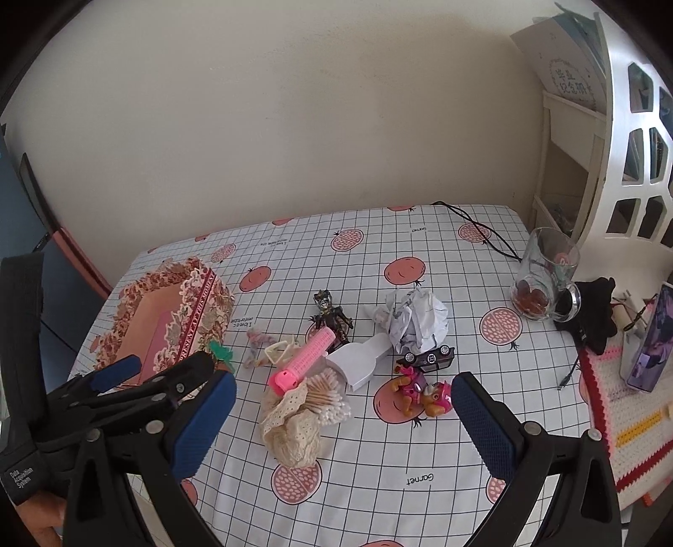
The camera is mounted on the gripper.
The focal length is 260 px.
Compared with the point at (198, 402), is the point at (333, 318) farther from the camera?
a. No
b. Yes
b.
In three-dimensional space, how far apart are the point at (437, 252) and the point at (550, 190)?
a. 24.1cm
b. 38.9cm
b.
Please tell me the depth of the point at (550, 190) as seen from the camera.
a. 25.0cm
b. 44.1cm
b.
From this vantage point, how far off is the point at (179, 185)?
a. 137.7cm
b. 64.4cm
c. 294.6cm
b.
